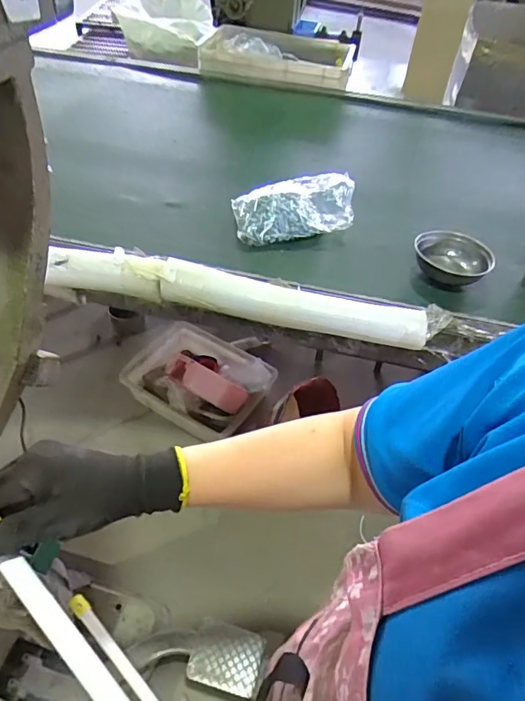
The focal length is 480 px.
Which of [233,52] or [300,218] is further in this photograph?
[233,52]

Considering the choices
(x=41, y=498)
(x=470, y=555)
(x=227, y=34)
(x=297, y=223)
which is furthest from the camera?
(x=227, y=34)

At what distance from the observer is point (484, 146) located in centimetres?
147.8

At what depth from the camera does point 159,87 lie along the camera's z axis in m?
1.657

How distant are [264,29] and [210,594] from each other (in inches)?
90.81

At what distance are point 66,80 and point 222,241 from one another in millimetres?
805

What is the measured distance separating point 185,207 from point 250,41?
126.1cm

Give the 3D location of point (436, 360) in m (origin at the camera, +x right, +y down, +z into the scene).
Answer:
(0.336, 0.020, 0.932)

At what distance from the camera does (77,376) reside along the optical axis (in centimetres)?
178.6

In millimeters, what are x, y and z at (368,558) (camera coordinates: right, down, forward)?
(54, 106, 247)

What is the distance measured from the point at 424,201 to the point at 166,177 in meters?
0.757

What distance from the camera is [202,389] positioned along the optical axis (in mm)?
1696

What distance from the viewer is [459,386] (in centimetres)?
29.7

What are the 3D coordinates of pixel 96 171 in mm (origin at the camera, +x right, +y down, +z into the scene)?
(-406, -439, 1177)

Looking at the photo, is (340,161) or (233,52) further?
(233,52)

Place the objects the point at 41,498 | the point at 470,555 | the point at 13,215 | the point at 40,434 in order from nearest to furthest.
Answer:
the point at 470,555, the point at 13,215, the point at 41,498, the point at 40,434

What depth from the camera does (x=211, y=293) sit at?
90.3cm

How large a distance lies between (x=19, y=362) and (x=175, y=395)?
1438mm

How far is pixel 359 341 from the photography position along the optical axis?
0.904 m

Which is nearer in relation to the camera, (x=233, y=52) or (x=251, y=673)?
(x=251, y=673)

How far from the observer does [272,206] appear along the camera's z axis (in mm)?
1057

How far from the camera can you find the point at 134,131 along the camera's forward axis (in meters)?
1.352

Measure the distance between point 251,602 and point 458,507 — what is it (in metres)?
1.311
